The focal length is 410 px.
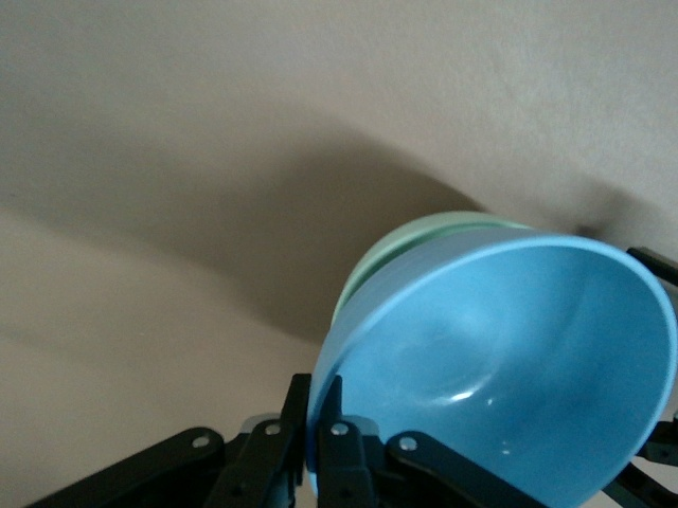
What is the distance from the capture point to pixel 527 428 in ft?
0.566

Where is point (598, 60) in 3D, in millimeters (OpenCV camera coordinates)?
(126, -98, 201)

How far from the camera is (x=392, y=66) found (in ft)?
0.665

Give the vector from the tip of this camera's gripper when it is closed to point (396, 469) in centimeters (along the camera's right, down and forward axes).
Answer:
(2.5, -0.7, -5.8)

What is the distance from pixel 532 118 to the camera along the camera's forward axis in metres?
0.214

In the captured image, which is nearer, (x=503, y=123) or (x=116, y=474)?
(x=116, y=474)

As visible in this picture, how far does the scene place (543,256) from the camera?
15.3cm

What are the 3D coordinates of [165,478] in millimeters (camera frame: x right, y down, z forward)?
(-42, 53, 97)

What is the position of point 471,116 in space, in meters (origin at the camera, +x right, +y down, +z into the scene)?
(0.068, -0.074, 0.214)

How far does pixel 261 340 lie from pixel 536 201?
195mm

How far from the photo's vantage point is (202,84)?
0.207 m

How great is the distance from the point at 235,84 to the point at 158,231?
0.323ft

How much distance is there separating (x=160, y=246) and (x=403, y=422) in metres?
0.173

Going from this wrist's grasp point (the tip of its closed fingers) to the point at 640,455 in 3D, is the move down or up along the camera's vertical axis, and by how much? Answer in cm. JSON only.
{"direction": "down", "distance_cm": 3.2}

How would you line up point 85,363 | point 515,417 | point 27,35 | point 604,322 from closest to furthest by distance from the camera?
point 604,322
point 515,417
point 27,35
point 85,363

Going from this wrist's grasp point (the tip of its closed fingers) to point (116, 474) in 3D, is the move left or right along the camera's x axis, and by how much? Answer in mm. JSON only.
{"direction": "left", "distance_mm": 43}

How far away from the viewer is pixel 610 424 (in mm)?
150

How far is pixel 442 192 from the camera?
0.232 meters

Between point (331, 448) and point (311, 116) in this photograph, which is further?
point (311, 116)

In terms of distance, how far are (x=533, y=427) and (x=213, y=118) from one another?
21.1 cm

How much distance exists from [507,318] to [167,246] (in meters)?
0.194

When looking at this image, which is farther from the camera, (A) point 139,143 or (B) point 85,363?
(B) point 85,363

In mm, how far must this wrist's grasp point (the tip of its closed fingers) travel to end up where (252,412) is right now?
169

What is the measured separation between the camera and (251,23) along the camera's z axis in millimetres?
195

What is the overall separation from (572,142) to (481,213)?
6.3 cm

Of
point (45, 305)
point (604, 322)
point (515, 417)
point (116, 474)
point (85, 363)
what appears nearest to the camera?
point (116, 474)

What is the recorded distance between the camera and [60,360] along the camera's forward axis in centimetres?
29.1
